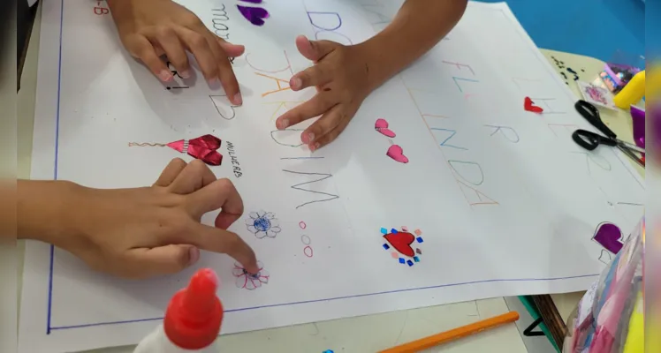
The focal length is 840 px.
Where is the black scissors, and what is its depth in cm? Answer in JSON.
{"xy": [600, 139], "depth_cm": 88.5}
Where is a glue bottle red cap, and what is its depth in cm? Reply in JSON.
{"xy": [194, 312], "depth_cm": 46.2}
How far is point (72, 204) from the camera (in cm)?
58.6
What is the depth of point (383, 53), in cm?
84.9
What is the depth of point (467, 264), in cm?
69.3
